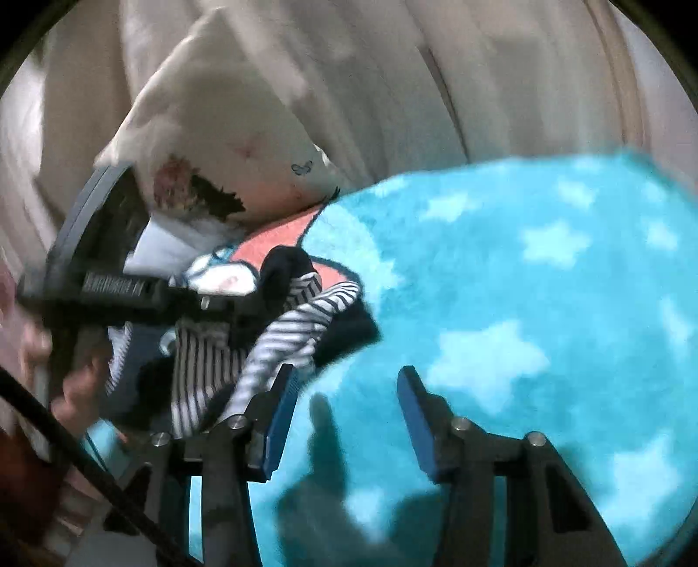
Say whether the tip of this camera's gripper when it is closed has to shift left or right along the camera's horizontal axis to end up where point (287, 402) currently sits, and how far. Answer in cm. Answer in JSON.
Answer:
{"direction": "left", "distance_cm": 2.5}

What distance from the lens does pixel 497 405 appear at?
10.4 centimetres

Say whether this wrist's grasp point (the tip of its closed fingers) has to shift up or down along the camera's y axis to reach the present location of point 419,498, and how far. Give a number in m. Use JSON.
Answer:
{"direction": "down", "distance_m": 0.050}

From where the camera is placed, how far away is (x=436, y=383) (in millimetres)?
127

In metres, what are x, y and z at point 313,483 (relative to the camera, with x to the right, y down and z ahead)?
(-0.016, 0.093, 0.113)

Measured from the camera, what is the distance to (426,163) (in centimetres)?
31.9

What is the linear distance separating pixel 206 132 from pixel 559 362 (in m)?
0.381

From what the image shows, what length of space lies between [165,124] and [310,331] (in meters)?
0.315

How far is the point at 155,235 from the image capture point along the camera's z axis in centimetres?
37.2

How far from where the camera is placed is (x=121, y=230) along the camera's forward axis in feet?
0.458

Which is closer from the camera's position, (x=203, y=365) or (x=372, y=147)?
(x=203, y=365)

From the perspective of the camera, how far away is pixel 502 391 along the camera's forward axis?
0.107 meters

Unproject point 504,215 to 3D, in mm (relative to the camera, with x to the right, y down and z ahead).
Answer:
(140, -75, 197)

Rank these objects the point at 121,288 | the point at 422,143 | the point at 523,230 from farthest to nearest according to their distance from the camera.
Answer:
the point at 422,143 → the point at 523,230 → the point at 121,288

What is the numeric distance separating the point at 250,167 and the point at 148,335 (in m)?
0.240

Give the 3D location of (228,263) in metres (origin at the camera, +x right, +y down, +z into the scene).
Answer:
(-0.161, -0.051, 0.346)

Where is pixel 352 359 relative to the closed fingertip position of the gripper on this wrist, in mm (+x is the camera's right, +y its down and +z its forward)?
(4, -1, 30)

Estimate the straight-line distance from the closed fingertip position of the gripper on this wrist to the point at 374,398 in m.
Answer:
0.023

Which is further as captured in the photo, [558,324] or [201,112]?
[201,112]

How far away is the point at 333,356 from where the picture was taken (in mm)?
164

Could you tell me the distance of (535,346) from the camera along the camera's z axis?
0.114 m

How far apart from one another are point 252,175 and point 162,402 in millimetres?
281

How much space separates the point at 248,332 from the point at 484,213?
0.217 m

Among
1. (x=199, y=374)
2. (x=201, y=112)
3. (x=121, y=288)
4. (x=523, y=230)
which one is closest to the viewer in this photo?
(x=121, y=288)

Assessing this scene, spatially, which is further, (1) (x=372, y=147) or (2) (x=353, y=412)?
(1) (x=372, y=147)

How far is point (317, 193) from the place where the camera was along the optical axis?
35.0 centimetres

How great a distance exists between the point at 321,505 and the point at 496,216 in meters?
0.246
